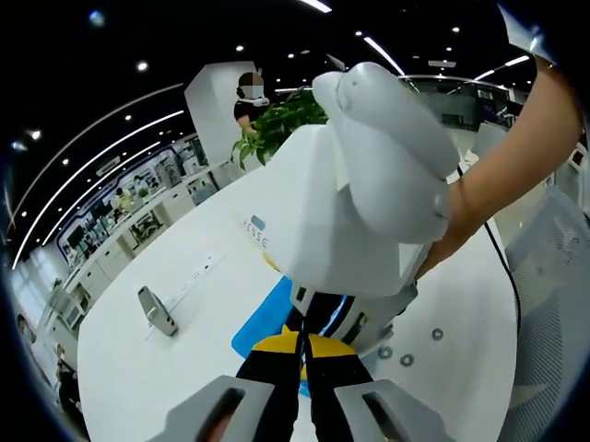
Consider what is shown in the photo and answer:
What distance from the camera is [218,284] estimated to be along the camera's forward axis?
14.22 inches

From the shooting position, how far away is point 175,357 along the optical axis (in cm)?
22.8

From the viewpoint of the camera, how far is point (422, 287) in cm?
23.5

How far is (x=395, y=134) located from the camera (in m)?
0.033

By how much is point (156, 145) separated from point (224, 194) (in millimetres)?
4671

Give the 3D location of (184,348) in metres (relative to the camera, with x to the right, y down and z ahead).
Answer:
(-0.204, 0.188, 0.243)

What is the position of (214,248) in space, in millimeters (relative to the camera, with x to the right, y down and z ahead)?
(-246, 29, 485)

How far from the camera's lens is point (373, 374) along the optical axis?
0.166m

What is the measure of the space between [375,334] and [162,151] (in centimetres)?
557.2

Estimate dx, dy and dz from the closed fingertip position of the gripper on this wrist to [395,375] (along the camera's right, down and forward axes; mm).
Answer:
(95, 92, 40)

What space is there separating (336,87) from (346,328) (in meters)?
0.125

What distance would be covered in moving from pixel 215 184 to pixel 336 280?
12.395 feet

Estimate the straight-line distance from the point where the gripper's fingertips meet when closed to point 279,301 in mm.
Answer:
132

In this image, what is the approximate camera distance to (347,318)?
0.113 m

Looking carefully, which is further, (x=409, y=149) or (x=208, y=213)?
(x=208, y=213)

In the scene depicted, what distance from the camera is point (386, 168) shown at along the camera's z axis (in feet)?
0.115

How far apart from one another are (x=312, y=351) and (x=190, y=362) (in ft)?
0.871

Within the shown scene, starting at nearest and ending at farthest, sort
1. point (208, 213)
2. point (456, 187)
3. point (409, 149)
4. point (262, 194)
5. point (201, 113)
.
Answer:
point (409, 149), point (262, 194), point (456, 187), point (208, 213), point (201, 113)

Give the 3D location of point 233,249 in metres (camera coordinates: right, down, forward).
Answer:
(-0.175, 0.028, 0.452)

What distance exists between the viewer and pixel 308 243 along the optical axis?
5.0 cm

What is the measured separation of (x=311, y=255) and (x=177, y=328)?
37.4cm

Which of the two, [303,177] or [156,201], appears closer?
[303,177]

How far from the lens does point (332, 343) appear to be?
0.097 meters

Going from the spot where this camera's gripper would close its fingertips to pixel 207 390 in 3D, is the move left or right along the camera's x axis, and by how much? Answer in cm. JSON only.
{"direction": "left", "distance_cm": 3.6}

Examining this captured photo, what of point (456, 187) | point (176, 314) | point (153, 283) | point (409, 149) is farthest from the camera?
point (153, 283)

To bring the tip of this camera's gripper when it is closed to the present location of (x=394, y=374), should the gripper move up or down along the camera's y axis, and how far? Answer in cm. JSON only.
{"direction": "down", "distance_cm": 9.1}

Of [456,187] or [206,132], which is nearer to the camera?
[456,187]
